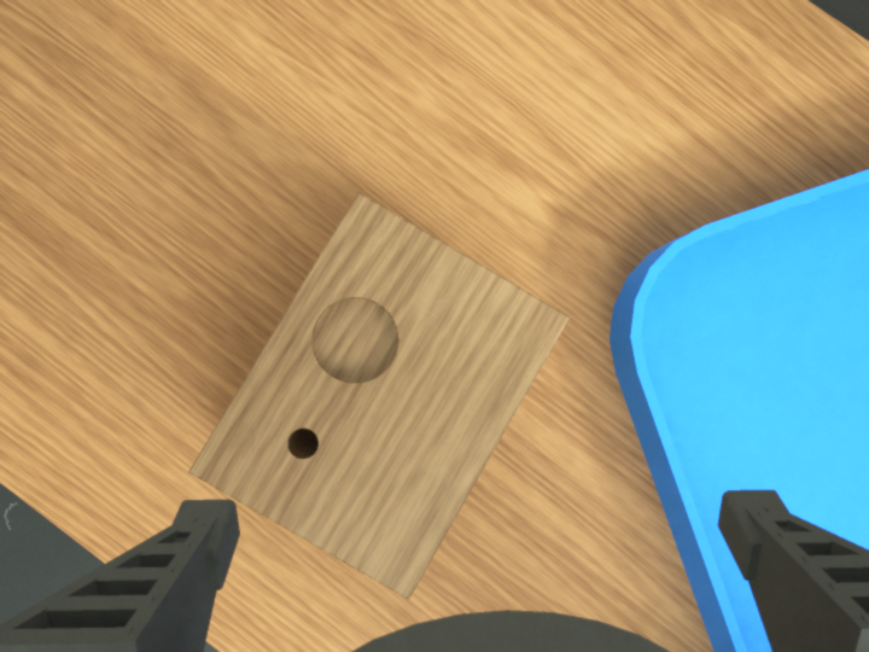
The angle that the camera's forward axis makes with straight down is 5 deg.
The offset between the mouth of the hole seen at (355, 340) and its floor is 0.4 cm.
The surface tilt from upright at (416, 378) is 90 deg.
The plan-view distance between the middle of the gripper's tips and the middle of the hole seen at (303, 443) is 4.0 cm.
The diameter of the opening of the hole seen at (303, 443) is 0.8 cm.
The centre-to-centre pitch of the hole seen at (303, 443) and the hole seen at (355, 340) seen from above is 3.1 cm.
